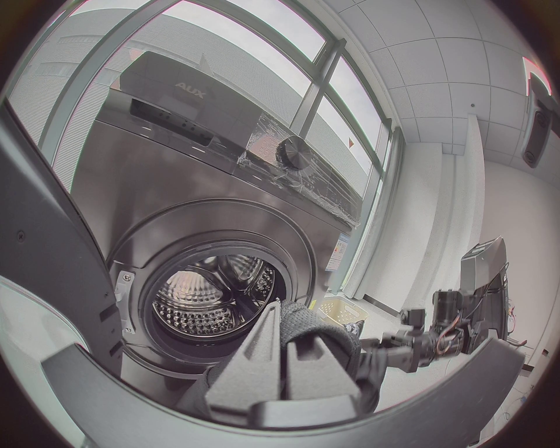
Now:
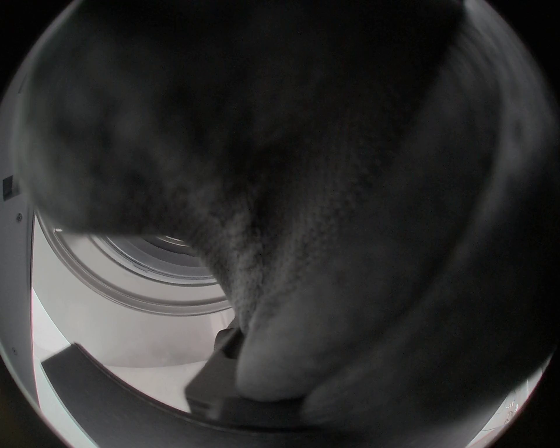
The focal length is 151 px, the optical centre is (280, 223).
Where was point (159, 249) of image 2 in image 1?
[187, 347]
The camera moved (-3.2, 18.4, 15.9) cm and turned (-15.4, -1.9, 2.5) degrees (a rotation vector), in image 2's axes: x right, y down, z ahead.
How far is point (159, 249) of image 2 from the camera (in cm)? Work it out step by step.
Match in image 1: (187, 347)
Lens distortion: too large to triangulate
Depth by eye ≈ 16.9 cm
